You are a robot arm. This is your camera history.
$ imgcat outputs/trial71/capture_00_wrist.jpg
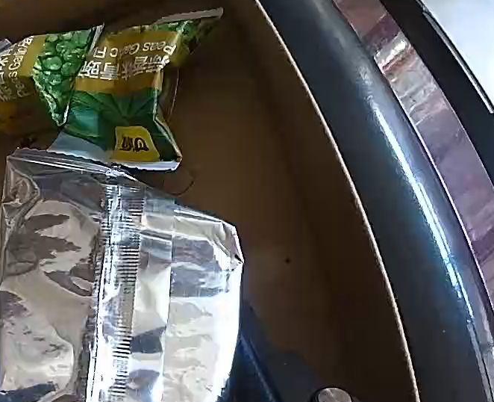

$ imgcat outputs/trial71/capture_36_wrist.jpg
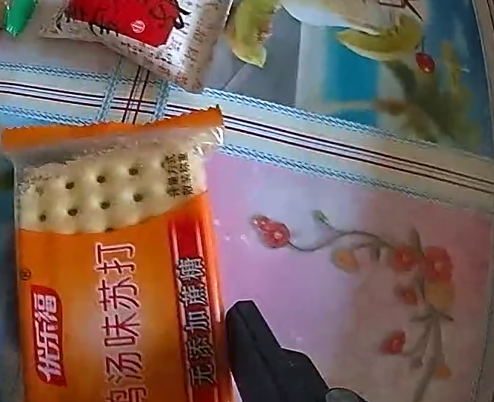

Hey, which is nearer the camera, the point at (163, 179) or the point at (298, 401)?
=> That's the point at (298, 401).
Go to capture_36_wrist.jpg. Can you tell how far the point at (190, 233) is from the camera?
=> Approximately 120 millimeters.
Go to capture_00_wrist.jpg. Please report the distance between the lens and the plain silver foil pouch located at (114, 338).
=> It's 92 millimeters away.
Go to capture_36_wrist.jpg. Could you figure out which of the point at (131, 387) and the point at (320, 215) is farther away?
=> The point at (320, 215) is further away.
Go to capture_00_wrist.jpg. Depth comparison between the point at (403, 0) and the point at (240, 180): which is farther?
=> The point at (403, 0) is further away.
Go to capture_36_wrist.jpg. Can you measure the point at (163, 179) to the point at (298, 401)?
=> Close to 69 millimeters.
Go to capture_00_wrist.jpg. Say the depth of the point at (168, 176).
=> Looks like 158 millimeters.
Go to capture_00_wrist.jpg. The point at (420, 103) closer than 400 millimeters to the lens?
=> Yep.
